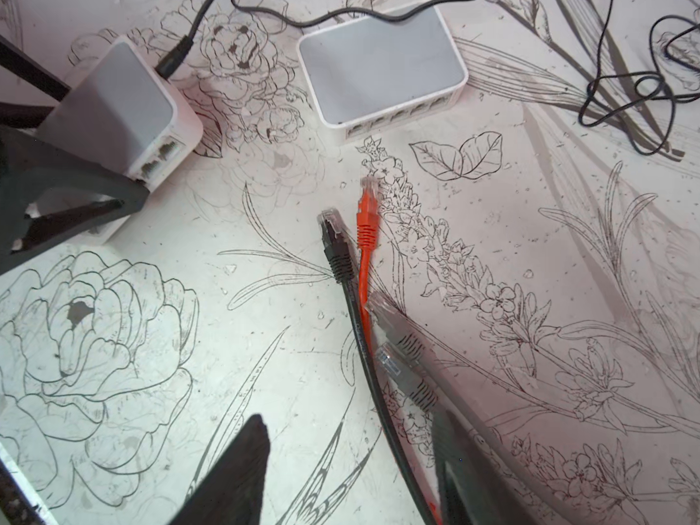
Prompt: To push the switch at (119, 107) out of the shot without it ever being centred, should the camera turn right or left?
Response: right

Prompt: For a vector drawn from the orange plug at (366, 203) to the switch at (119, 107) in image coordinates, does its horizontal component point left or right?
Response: left

